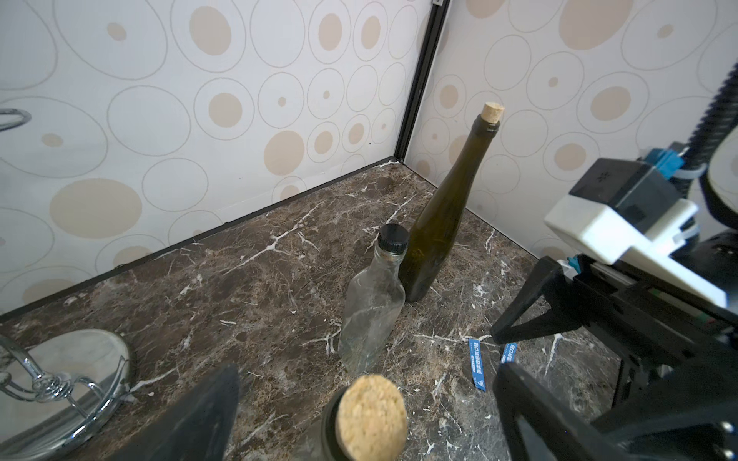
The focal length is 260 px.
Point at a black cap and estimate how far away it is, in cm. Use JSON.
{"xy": [393, 237], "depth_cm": 23.1}
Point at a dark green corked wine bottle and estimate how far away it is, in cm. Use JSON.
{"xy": [434, 229], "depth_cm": 38.8}
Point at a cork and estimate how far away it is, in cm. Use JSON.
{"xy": [373, 415], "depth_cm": 8.0}
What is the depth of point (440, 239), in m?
0.393
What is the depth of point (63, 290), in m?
0.423
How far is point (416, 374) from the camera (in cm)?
41.7
